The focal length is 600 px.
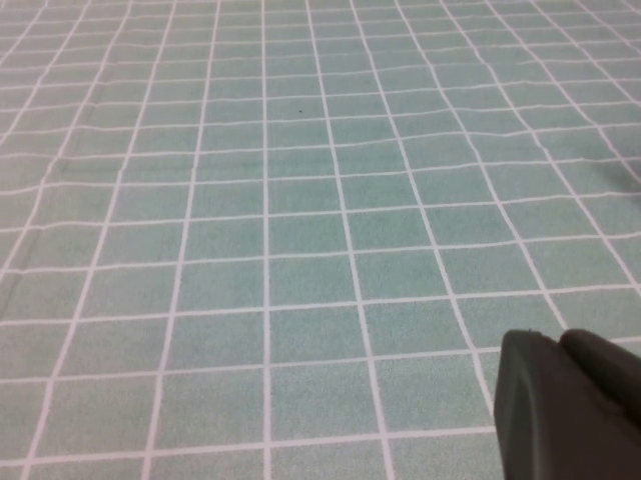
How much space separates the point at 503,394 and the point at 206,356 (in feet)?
0.689

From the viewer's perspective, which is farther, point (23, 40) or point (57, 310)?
point (23, 40)

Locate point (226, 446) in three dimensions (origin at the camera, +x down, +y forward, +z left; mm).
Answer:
(86, 263, 39)

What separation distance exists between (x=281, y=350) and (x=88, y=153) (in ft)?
0.791

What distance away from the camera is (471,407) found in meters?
0.276

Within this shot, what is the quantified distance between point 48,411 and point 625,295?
0.964 ft

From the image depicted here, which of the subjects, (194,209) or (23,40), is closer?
(194,209)

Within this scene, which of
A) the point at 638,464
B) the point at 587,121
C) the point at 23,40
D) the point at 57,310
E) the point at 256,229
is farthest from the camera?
the point at 23,40

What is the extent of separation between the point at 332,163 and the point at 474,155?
102 millimetres

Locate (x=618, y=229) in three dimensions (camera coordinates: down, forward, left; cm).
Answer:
(-1.1, 36.5, -18.0)

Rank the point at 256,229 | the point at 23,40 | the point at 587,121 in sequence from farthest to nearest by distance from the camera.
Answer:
the point at 23,40
the point at 587,121
the point at 256,229

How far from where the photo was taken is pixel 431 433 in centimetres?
26.7

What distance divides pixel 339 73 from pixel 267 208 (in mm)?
210

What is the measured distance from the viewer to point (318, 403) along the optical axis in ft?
0.913

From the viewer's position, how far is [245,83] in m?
0.534

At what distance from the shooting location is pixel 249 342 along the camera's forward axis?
306mm

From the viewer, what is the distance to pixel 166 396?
0.283 meters

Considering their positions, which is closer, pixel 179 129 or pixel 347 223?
pixel 347 223

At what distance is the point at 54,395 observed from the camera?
0.285 metres

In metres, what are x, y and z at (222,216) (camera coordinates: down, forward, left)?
(-0.020, 0.385, 0.060)

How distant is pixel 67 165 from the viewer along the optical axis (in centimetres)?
43.5

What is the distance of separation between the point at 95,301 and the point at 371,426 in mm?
164

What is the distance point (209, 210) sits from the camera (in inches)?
15.36
